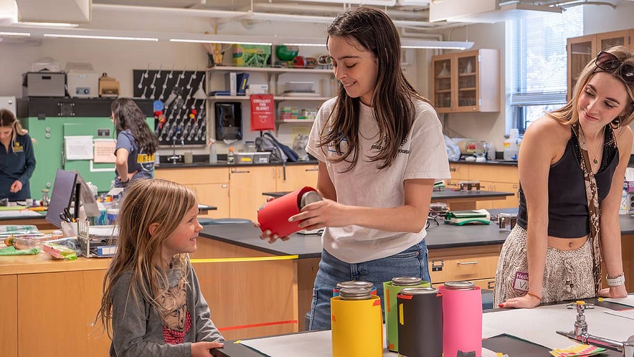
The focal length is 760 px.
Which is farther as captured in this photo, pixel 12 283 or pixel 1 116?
pixel 1 116

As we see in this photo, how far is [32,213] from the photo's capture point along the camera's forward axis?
503cm

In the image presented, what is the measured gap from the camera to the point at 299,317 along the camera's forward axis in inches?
132

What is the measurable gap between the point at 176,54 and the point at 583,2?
15.1ft

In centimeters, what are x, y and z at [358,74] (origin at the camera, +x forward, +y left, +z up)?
(194, -11, 27)

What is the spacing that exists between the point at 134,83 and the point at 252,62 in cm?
141

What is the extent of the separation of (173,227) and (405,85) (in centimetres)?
73

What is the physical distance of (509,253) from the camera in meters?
2.32

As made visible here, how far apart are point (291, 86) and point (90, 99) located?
102 inches

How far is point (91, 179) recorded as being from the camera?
25.8ft

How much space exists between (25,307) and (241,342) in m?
1.80

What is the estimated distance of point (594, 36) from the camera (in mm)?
7465

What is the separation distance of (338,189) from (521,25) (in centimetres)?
779

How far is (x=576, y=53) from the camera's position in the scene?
304 inches

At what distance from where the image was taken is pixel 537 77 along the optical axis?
29.5 ft

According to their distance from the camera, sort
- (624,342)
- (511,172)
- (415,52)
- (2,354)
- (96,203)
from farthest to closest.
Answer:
(415,52) > (511,172) > (96,203) > (2,354) > (624,342)

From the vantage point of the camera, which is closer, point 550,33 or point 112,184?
point 112,184

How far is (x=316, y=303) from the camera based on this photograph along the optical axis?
82.7 inches

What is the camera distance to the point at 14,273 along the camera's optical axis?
3.15 meters

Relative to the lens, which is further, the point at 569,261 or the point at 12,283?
the point at 12,283

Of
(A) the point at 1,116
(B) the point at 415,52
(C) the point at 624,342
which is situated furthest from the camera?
(B) the point at 415,52

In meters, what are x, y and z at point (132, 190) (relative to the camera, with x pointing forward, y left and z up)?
(2.10, 0.51, -0.03)

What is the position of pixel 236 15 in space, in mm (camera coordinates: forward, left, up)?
(8625, 913, 1854)
